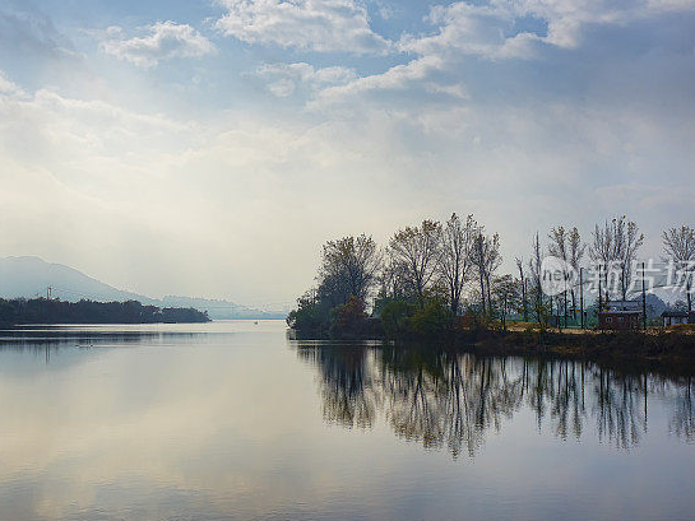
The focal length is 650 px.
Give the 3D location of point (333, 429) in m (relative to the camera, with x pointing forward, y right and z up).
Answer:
(21.59, -0.49, -5.72)

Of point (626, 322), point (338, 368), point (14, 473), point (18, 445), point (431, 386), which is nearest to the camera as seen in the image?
point (14, 473)

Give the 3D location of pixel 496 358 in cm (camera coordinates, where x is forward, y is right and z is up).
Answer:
(5628, 1280, -853)

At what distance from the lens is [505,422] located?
2390cm

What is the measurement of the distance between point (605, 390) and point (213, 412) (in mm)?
20181

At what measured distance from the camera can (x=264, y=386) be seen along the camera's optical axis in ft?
112

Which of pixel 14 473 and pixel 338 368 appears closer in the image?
pixel 14 473

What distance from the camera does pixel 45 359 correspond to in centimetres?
4882

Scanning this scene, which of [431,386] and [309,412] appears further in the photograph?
[431,386]

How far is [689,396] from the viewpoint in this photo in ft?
102

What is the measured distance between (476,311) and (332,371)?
39.6 m

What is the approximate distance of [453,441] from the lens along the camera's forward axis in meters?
20.2

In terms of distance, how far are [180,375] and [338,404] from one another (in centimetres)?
1499

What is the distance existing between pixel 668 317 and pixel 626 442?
59.5 meters

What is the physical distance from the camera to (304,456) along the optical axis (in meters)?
17.4

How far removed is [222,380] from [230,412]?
1180 centimetres

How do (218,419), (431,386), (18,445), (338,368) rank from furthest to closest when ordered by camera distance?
(338,368) → (431,386) → (218,419) → (18,445)

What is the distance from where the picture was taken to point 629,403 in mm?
29031

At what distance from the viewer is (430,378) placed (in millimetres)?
38350

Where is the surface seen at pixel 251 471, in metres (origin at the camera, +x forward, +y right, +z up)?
(15.52, -2.34, -5.18)

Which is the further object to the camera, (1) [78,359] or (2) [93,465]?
(1) [78,359]

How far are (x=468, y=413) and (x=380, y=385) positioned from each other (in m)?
9.61

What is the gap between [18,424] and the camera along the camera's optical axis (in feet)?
69.6
